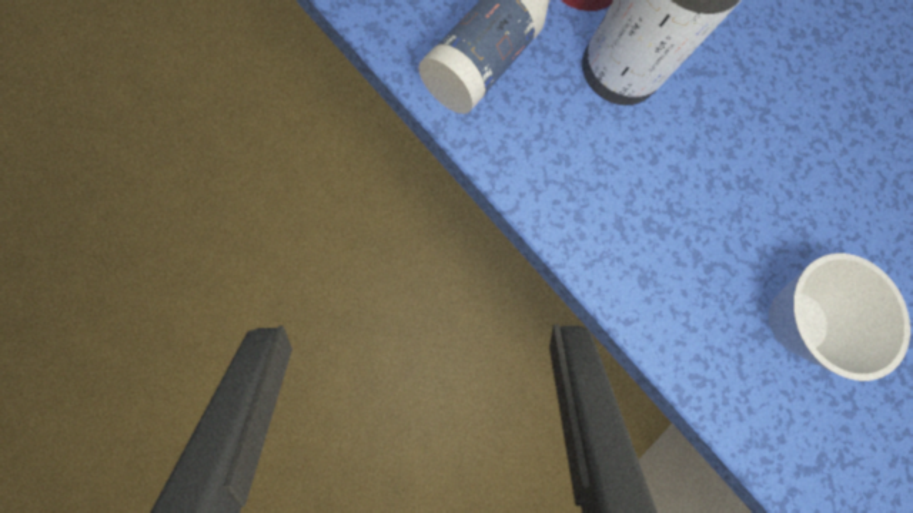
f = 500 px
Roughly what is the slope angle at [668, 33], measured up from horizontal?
90 deg
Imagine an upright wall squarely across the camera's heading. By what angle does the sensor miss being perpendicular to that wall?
15 deg
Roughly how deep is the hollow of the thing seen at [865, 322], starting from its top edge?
4.6 cm
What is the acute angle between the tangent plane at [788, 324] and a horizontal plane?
70 deg
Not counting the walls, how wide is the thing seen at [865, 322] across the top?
8.0 cm
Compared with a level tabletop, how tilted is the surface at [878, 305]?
70 deg
